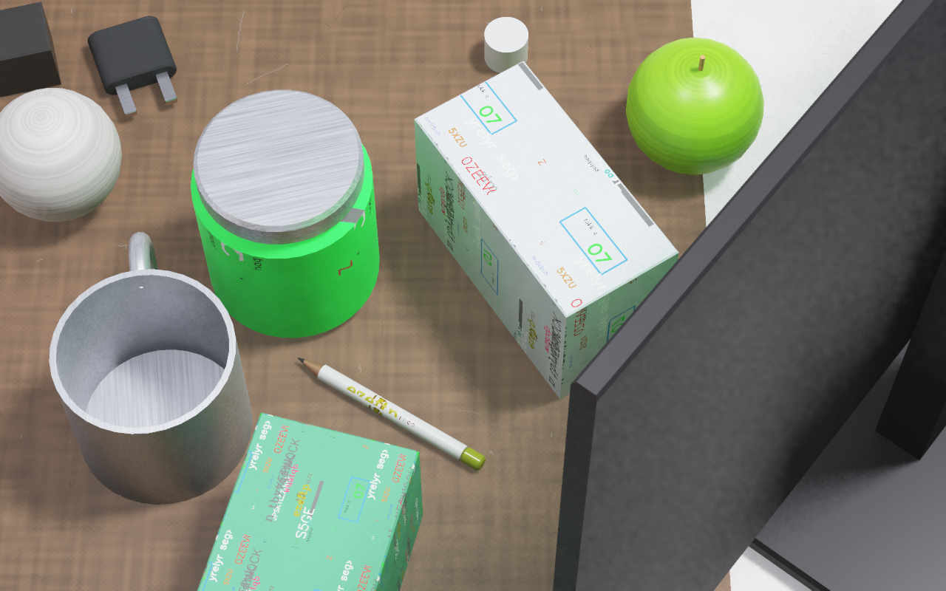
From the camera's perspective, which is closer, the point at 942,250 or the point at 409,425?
the point at 942,250

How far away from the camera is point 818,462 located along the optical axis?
963 mm

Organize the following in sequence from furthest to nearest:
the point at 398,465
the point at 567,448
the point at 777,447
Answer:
the point at 398,465, the point at 777,447, the point at 567,448

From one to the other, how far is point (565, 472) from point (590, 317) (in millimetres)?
392

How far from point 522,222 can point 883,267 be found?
24.3cm

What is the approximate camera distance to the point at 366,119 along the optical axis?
42.18 inches

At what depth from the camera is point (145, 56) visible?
1075 millimetres

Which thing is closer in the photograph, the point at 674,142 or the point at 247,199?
the point at 247,199

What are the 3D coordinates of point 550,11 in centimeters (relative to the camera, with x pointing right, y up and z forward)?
(4.2, 15.4, 110.6)

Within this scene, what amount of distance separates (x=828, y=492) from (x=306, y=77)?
0.353 m

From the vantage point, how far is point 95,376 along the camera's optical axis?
983 millimetres

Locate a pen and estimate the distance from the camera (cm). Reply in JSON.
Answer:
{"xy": [396, 414], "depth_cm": 97.8}

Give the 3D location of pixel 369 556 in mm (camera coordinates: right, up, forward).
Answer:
(-44, -112, 874)

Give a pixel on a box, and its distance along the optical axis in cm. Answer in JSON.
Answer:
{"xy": [536, 220], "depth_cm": 94.3}

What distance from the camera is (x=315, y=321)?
0.991 m

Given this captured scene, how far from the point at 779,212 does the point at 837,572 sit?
16.82 inches

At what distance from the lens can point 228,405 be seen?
92.6 centimetres

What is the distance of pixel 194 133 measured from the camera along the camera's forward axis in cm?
106.7

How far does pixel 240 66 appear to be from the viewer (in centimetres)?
108.8
